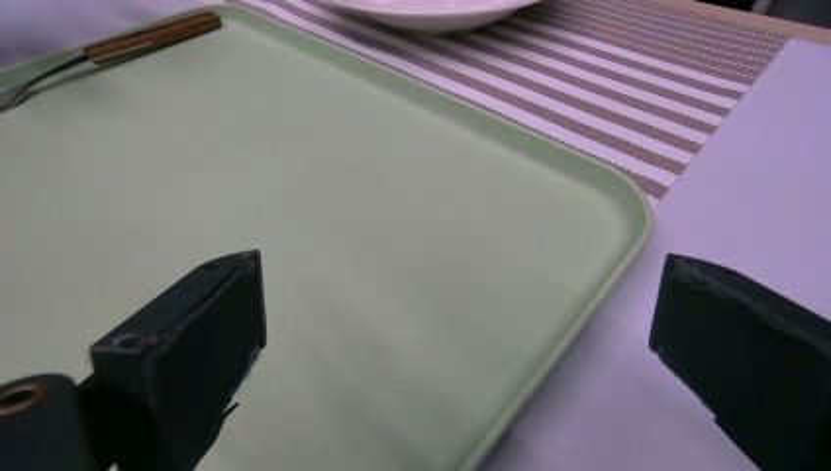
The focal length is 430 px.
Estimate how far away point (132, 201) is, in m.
0.208
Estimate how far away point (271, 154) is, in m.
0.228
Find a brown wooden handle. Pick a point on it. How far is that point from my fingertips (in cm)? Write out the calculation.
Where the fingertips would meet: at (448, 268), depth ≈ 11.2 cm
Brown wooden handle: at (122, 48), depth ≈ 30.4 cm
Forward = object depth − fingertip depth = 30.4 − 11.2 = 19.2 cm
Right of the fingertips ≈ -21.9 cm
Down from the fingertips ≈ -14.4 cm
Straight-line distance = √(forward² + right² + down²) = √(19.2² + (-21.9)² + (-14.4)²) = 32.5 cm
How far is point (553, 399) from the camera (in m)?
0.138
